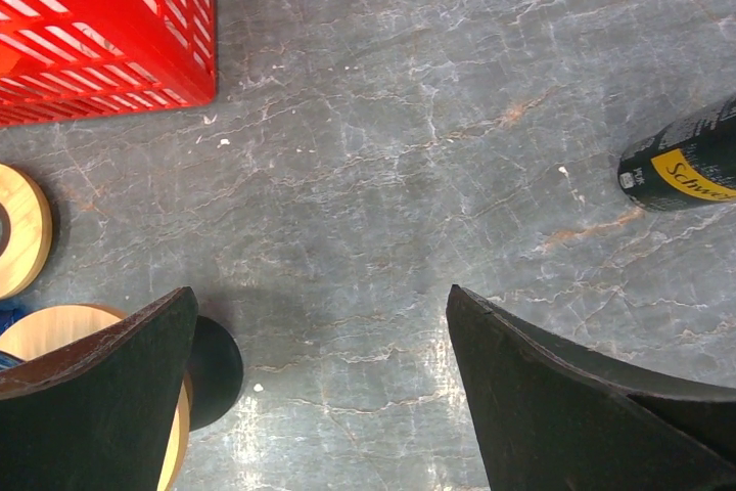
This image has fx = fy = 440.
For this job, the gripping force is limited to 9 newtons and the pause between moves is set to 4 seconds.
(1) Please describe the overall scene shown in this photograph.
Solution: The photograph looks down on a grey, veined surface between two dark gripper fingers. A red slatted plastic basket occupies the upper left corner, and a dark can with a yellow label lies at the right edge. Pale tan round objects and a black rounded object are visible at the lower left.
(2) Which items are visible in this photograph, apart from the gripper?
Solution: Red basket, dark can, tan round objects, black rounded object
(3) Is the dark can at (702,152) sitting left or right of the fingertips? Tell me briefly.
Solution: In this image, the dark can at (702,152) sits on the gripper's right.
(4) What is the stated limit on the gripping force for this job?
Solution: The gripping force is limited to 9 newtons.
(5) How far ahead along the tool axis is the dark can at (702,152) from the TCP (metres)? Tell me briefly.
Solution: The approach-axis offset between the TCP and the dark can at (702,152) is 0.102 m.
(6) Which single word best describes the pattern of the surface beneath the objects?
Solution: Marbled
